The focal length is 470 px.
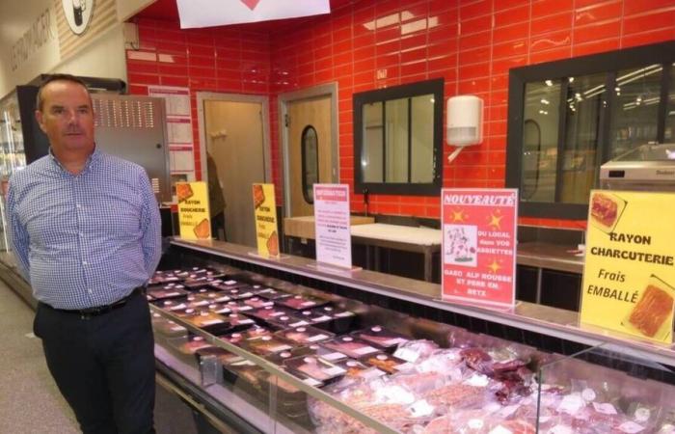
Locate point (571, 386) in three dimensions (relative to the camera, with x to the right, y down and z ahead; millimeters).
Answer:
(622, 450, 1258)

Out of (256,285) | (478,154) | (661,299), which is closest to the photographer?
(661,299)

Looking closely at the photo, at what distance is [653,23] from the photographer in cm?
297

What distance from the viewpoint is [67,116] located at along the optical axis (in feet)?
5.64

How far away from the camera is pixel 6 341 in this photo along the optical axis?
4383mm

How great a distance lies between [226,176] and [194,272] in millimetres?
3830

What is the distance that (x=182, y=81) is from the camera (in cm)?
534

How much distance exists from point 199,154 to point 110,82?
1.19 metres

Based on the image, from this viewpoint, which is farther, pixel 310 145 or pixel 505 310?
pixel 310 145

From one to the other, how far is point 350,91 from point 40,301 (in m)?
3.85

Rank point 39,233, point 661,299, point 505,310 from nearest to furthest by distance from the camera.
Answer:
point 661,299 → point 505,310 → point 39,233

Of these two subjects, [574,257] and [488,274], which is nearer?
[488,274]

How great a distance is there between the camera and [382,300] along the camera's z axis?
6.23 feet

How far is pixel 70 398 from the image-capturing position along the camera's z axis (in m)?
1.88

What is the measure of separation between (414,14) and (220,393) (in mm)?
3728

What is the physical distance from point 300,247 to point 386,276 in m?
3.30

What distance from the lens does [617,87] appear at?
322 centimetres

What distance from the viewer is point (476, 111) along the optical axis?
3775 millimetres

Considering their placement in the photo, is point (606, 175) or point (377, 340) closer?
point (377, 340)

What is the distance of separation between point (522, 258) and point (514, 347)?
1.84 metres

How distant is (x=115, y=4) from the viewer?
198 inches

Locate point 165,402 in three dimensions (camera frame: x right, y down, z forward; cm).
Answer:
(-76, 82, 209)

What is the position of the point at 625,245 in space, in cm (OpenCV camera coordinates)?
(70, 7, 115)
